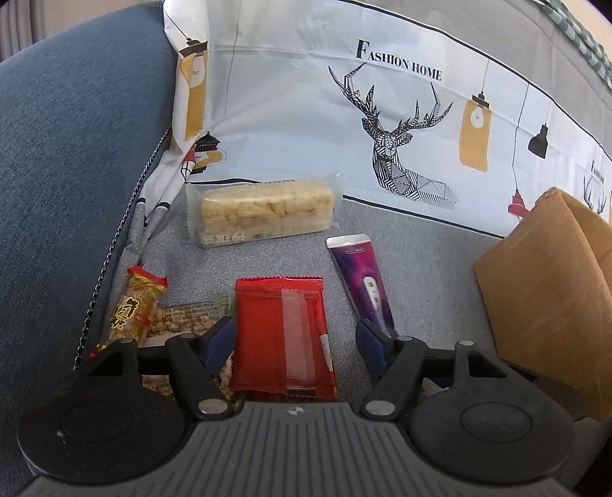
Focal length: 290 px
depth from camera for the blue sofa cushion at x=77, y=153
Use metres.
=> Roughly 0.115 m.
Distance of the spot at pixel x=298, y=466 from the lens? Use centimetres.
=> Roughly 4.4 cm.
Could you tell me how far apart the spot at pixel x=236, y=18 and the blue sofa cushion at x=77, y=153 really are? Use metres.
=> Roughly 0.286 m.
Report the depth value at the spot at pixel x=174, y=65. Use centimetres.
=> Roughly 21.2 cm.
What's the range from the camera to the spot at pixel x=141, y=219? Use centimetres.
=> Roughly 20.9 cm.
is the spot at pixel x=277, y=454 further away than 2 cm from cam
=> Yep.
